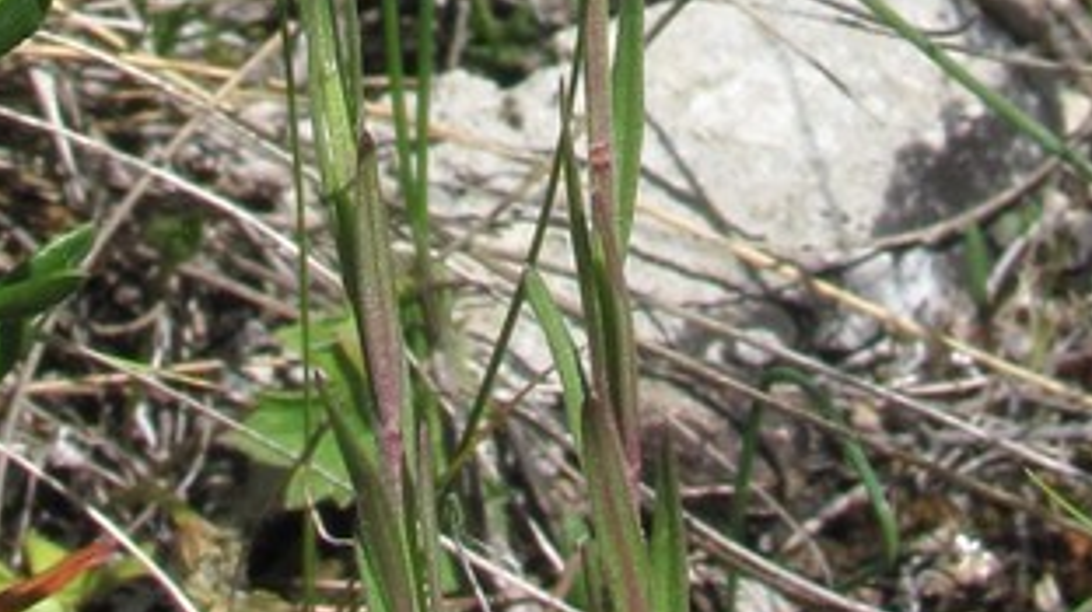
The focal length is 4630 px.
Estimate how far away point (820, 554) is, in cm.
35.4
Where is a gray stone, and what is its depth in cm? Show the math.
Location: (761, 145)
Opposite edges: (432, 197), (1006, 106)
Apparent span = sqrt((1006 - 432)**2 + (197 - 106)**2) = 581 px
Actual span ~ 4.8 cm
Depth = focal length * actual span / apparent span = 4630 * 4.8 / 581 = 38.3 cm
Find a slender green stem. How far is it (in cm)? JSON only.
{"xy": [397, 414], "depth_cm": 25.9}
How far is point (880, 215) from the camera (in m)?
0.384
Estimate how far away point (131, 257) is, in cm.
36.2
